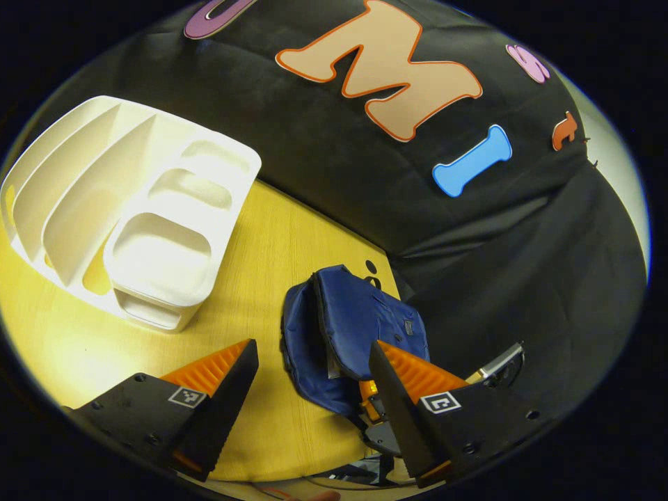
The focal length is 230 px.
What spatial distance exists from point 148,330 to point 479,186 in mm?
853

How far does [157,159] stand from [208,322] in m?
0.304

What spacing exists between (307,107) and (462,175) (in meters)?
0.447

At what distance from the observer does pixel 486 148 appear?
0.432 meters

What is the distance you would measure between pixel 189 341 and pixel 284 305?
0.627 ft

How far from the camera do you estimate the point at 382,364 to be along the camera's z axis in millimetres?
118

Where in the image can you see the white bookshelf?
(131, 209)

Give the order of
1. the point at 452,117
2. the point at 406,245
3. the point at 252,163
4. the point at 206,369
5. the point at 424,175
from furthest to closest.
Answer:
the point at 406,245 → the point at 424,175 → the point at 452,117 → the point at 252,163 → the point at 206,369

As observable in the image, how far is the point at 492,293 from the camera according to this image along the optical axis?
0.639 metres

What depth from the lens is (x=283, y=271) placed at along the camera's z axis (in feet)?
1.478

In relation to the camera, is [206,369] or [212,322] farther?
[212,322]

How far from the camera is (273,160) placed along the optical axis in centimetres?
45.8

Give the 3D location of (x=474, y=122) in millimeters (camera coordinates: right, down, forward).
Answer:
(342, -346, 368)

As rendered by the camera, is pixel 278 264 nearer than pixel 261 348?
No

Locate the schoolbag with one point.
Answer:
[360, 313]

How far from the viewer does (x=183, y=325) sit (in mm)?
210

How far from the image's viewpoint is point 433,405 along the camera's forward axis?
63 mm

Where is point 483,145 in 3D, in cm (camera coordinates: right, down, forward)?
(39.6, -31.2, 42.3)

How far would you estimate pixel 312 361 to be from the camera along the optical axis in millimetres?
335
